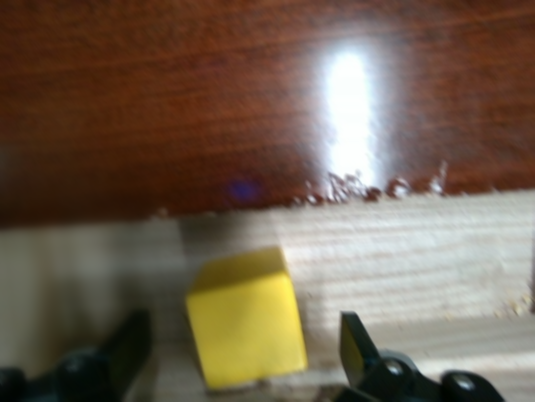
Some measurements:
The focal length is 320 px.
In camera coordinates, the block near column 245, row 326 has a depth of 14.5 centimetres.
